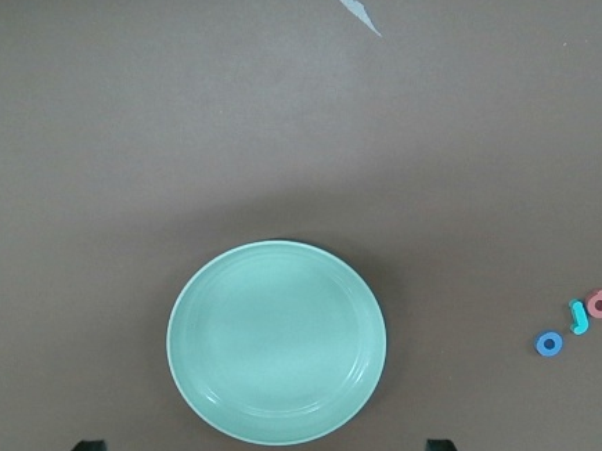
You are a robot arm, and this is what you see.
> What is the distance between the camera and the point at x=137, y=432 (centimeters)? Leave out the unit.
52.4
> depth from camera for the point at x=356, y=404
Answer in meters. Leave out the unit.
0.498
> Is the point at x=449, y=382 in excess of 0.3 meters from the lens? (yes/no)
yes
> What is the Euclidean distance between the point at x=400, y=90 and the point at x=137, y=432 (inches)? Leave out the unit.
16.2
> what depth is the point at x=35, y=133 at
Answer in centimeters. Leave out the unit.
47.5
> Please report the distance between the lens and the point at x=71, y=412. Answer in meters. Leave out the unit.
0.519
